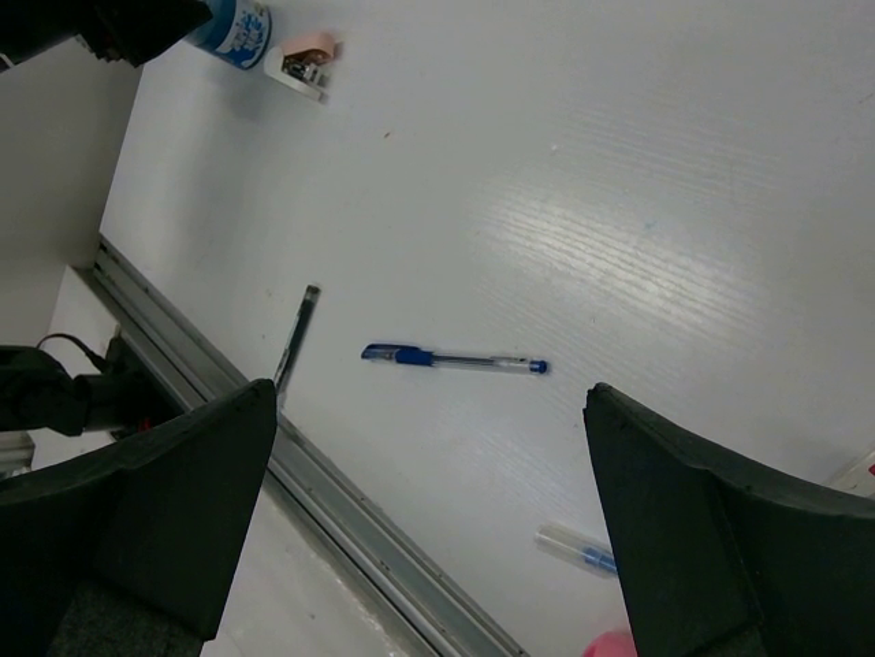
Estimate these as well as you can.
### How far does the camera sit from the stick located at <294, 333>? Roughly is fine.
45cm

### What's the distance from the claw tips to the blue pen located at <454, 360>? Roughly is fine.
21cm

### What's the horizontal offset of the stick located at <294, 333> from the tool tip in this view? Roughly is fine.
left: 13cm

